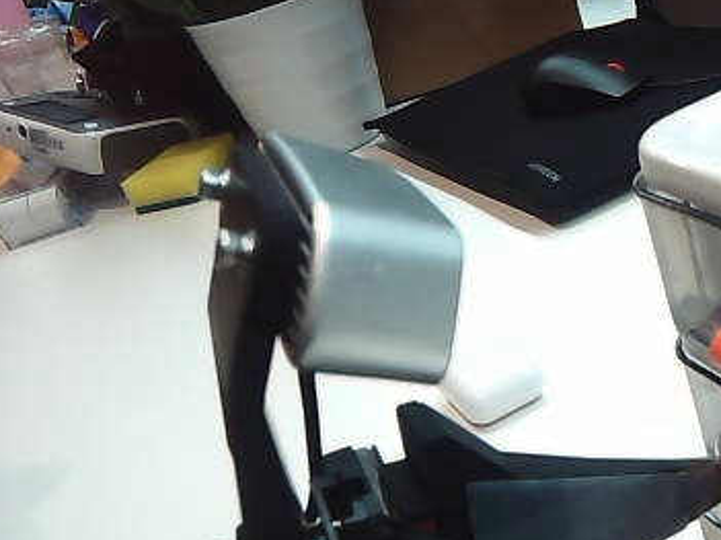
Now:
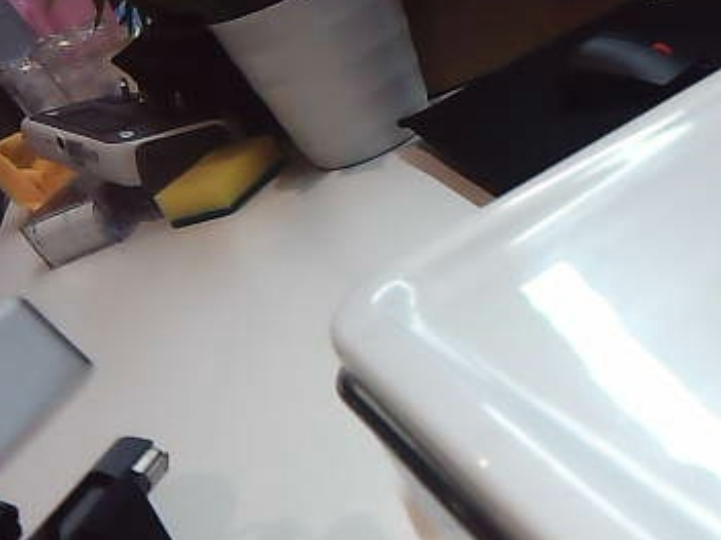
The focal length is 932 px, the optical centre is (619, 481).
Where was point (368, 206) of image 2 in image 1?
hidden
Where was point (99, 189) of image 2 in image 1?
[58, 177]
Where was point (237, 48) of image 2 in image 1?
[212, 49]
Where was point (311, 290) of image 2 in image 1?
hidden
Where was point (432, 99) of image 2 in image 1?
[391, 107]
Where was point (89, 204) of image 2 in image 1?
[52, 189]
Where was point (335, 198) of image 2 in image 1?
hidden
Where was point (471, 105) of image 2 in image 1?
[435, 112]
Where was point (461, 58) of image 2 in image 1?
[415, 72]
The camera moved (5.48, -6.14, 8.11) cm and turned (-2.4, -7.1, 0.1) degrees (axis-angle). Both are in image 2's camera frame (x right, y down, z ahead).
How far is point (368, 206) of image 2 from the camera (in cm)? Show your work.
Match in image 1: hidden, so can't triangulate
Estimated depth ≈ 70.6 cm
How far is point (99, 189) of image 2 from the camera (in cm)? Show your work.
Match in image 1: (58, 177)
Lens distortion: small
Corrected for the turn = (58, 177) rotated by (2.4, 7.1, -0.1) degrees = (198, 155)
Disparity in x = 198 − 99 = 99 px
Pixels from centre = 198 − 619 = -421 px
Depth = (focal length × move right − pixels from centre × move ahead) ÷ disparity = (932 × 5.48 − (-421) × 8.11) ÷ 99 = (5107.36 − (-3414.31)) ÷ 99 = 8521.67 ÷ 99 = 86.1 cm
